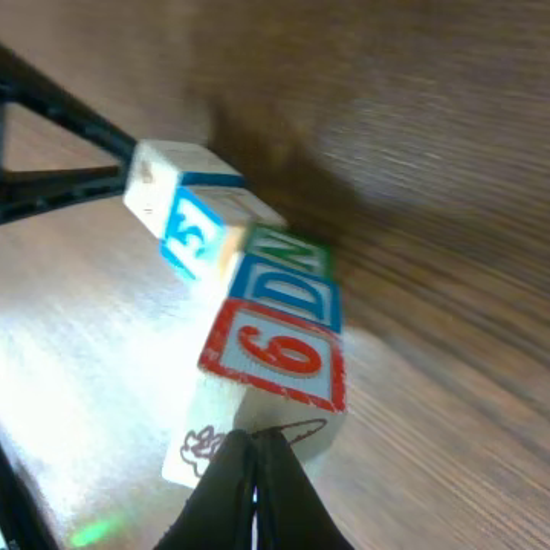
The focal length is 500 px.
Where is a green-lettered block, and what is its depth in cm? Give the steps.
Location: (281, 246)
Edges: (250, 236), (331, 263)
Size in the image = √((331 − 250)² + (263 − 236)²) = 85 px
Real size ≈ 2.8 cm
Depth = focal length × real size ÷ size in the image = 500 × 2.8 ÷ 85 = 16.5 cm
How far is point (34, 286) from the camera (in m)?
0.381
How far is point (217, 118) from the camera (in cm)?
20.8
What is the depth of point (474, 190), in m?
0.134
